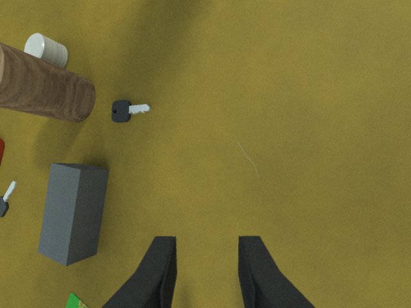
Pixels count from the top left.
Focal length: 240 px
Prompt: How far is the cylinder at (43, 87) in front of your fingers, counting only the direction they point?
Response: Around 0.09 metres

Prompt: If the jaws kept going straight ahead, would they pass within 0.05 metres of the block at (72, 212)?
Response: No

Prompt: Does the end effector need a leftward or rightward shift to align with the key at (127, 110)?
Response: Left

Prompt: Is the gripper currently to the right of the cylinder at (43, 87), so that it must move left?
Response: Yes

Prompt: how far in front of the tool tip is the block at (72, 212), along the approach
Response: Around 0.08 metres

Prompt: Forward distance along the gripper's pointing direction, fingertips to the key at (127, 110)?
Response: Around 0.12 metres

